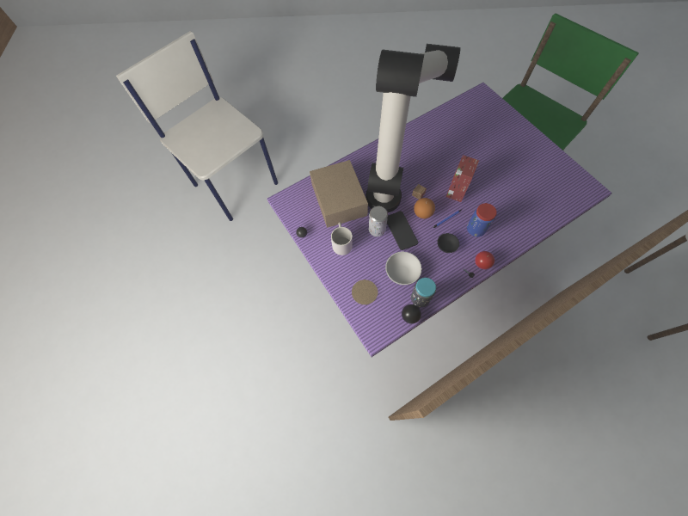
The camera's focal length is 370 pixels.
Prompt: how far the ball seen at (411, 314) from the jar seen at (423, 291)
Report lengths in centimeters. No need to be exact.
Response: 9 cm.

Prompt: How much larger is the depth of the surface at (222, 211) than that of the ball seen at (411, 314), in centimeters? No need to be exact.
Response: 114 cm.

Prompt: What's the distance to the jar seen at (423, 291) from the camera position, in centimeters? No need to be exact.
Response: 118 cm.

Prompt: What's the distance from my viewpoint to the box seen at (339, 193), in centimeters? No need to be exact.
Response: 139 cm.

